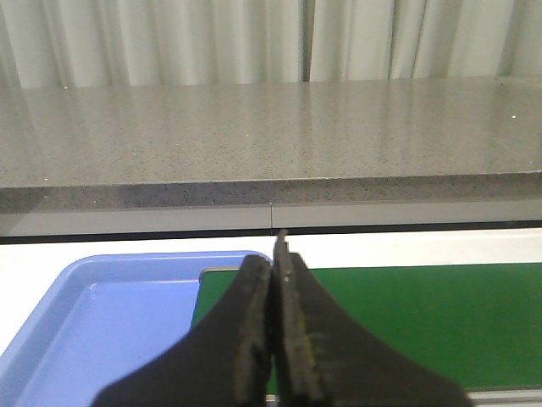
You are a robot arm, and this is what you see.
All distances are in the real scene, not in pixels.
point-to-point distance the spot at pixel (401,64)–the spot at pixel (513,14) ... 31.2 centimetres
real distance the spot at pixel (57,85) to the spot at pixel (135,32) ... 28.6 centimetres
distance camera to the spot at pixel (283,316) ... 8.9 centimetres
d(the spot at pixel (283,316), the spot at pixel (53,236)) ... 64.4 centimetres
